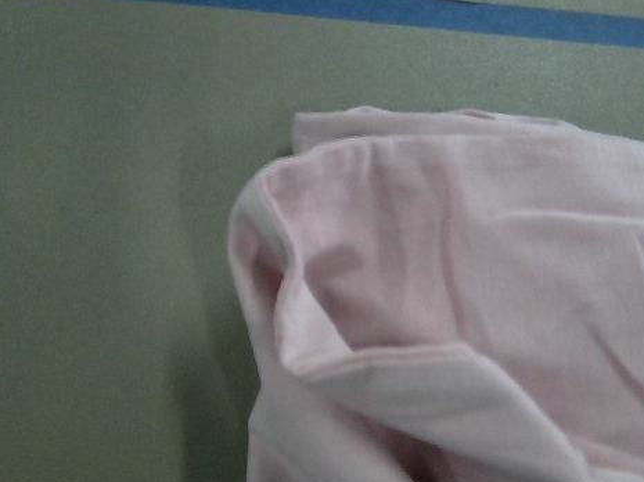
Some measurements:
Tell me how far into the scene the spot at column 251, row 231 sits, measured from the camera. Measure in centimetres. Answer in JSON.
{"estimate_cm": 16.8}
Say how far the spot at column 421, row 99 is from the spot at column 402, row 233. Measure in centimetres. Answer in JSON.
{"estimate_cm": 4.2}
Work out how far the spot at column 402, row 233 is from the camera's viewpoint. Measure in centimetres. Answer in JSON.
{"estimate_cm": 16.9}
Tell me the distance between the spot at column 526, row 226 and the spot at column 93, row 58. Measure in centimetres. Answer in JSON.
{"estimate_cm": 12.6}
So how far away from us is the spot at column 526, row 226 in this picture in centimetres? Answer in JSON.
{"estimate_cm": 16.9}
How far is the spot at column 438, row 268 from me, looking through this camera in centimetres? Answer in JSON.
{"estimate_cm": 16.7}
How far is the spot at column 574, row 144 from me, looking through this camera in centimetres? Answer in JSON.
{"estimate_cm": 17.2}
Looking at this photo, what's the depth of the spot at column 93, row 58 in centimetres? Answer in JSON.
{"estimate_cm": 18.3}
